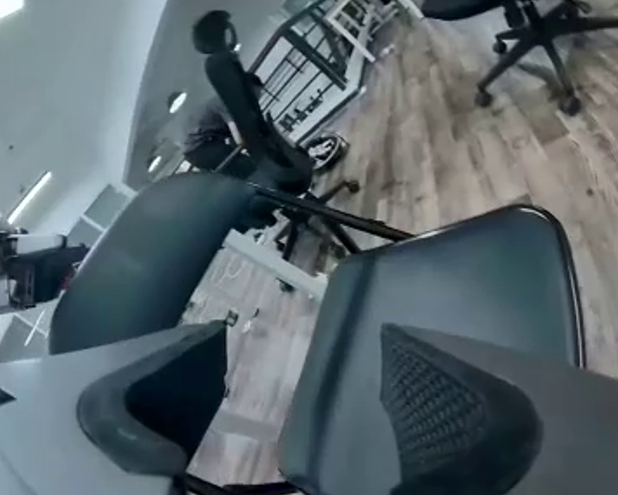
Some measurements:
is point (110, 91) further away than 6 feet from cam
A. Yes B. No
A.
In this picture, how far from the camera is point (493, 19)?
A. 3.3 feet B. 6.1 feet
A.
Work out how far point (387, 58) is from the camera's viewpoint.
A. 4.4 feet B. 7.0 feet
B.
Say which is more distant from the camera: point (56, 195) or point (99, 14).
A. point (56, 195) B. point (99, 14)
A.
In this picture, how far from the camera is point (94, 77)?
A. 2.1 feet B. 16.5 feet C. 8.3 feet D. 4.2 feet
C.
